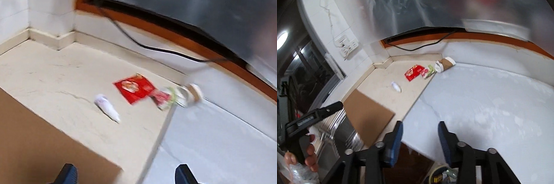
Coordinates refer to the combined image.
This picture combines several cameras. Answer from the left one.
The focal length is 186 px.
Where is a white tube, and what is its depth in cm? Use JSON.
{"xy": [107, 107], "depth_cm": 39.9}
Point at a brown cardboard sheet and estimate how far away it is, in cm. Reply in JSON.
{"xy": [27, 134], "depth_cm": 32.1}
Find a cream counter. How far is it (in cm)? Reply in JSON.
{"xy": [60, 72], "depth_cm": 46.6}
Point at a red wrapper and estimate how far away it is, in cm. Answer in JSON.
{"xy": [134, 87], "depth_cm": 46.5}
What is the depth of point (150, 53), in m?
0.512
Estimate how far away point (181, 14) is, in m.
0.358
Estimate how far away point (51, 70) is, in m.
0.465
